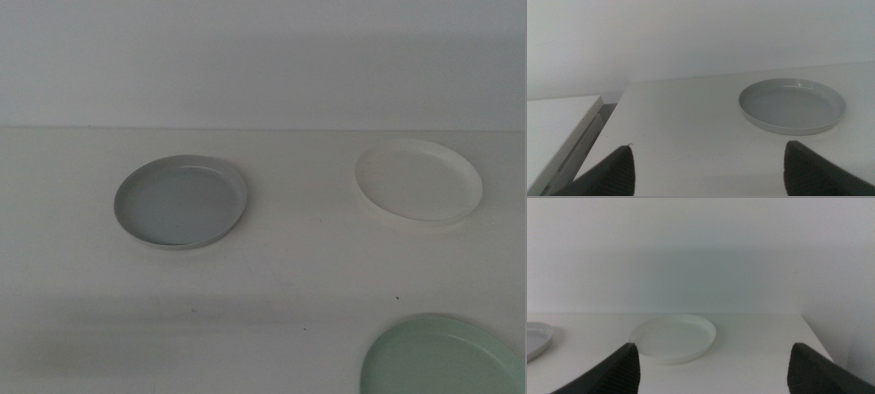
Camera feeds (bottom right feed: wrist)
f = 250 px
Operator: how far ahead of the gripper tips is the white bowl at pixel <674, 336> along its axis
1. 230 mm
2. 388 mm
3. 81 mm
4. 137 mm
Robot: 2.
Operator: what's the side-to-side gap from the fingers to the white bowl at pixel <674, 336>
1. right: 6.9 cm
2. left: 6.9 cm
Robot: 2.
